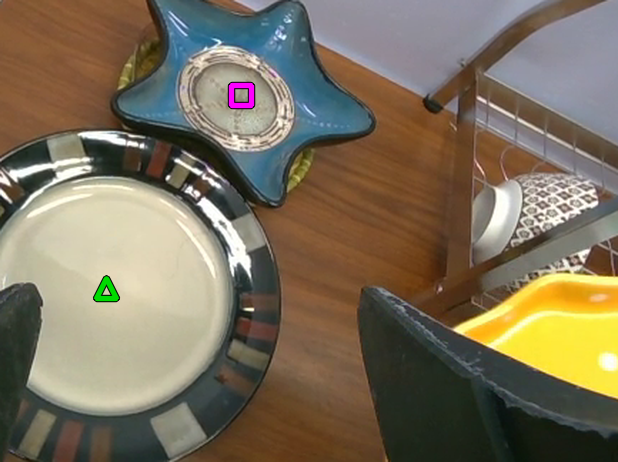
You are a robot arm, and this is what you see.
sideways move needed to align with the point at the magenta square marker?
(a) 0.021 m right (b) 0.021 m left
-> a
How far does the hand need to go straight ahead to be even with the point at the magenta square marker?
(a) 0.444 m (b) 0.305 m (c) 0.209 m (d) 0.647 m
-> b
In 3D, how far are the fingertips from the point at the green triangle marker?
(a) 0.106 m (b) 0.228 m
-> b
